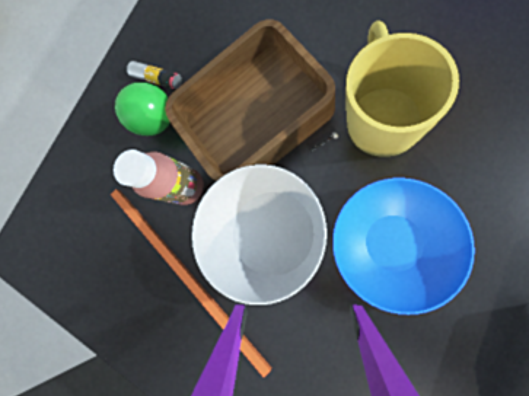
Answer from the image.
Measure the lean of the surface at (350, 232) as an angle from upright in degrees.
51 degrees.

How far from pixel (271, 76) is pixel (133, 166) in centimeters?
18 cm.

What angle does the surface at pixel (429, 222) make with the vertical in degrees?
57 degrees.

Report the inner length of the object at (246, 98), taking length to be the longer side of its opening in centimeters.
14 cm.

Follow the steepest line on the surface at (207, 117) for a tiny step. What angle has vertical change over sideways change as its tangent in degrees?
0 degrees.

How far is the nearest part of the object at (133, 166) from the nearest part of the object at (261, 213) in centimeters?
4 cm.

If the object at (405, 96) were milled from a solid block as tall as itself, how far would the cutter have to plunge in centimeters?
8 cm.

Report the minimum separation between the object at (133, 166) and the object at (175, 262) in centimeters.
4 cm.

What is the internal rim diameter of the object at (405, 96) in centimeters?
7 cm.

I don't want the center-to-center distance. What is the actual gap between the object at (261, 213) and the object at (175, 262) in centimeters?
5 cm.

